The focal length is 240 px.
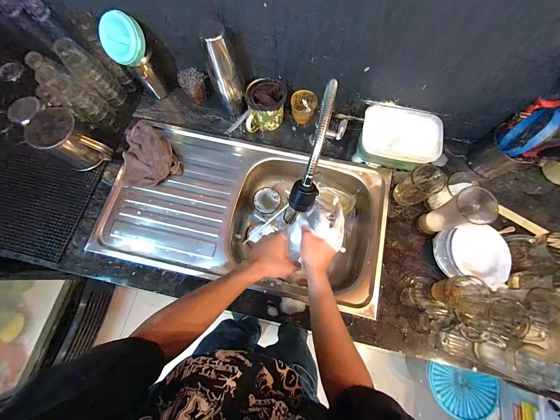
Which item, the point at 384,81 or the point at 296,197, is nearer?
the point at 296,197

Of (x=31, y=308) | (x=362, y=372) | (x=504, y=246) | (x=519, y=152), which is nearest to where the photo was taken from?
(x=362, y=372)

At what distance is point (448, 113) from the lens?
63.0 cm

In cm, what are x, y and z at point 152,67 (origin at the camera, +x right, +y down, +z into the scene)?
(-36.0, -40.4, 68.9)

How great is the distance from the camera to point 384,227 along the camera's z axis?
638mm

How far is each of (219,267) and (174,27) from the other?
611 millimetres

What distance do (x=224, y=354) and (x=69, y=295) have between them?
1.14 m

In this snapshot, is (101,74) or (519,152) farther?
(101,74)

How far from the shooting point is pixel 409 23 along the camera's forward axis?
464 millimetres

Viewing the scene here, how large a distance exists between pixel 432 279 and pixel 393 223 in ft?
0.54

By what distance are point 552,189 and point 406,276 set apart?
502 millimetres

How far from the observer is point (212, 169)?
2.281 feet

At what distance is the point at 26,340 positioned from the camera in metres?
1.00

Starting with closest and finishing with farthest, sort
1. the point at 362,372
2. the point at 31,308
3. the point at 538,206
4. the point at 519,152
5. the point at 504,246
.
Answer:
1. the point at 362,372
2. the point at 519,152
3. the point at 504,246
4. the point at 538,206
5. the point at 31,308

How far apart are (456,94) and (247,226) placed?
636 mm

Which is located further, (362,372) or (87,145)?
(87,145)

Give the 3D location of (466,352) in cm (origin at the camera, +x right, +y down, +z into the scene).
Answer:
(44.6, 34.2, 58.2)

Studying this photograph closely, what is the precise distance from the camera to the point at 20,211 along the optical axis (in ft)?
2.58

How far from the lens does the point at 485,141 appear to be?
656 mm

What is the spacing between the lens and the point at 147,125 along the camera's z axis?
2.300ft

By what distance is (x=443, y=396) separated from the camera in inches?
41.95

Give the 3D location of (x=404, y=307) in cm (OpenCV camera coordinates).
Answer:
(30.0, 23.4, 58.7)

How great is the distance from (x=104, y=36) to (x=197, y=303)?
65.3cm
